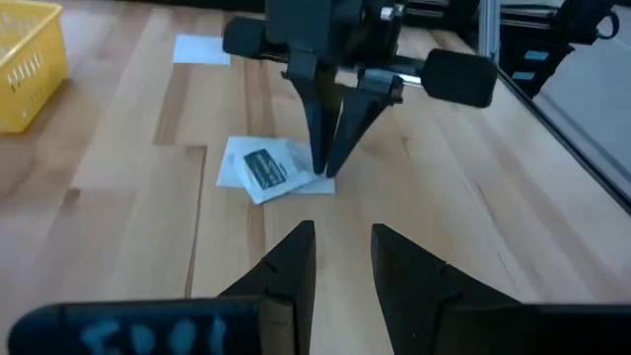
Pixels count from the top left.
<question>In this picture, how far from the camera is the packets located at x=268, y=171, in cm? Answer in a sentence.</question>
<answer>The packets located at x=268, y=171 has a depth from the camera of 24.9 cm.</answer>
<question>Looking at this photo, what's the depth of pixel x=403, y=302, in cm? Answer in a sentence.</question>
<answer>From the lens, pixel x=403, y=302 is about 7.7 cm away.</answer>
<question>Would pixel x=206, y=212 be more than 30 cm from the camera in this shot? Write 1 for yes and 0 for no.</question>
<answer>0</answer>
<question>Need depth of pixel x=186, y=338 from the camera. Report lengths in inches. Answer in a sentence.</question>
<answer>The estimated depth of pixel x=186, y=338 from the camera is 1.4 in.</answer>
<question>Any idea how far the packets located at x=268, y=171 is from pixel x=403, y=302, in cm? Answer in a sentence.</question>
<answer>Measured point to point, the packets located at x=268, y=171 and pixel x=403, y=302 are 18.6 cm apart.</answer>
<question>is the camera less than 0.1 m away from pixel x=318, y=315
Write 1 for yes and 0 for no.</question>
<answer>0</answer>
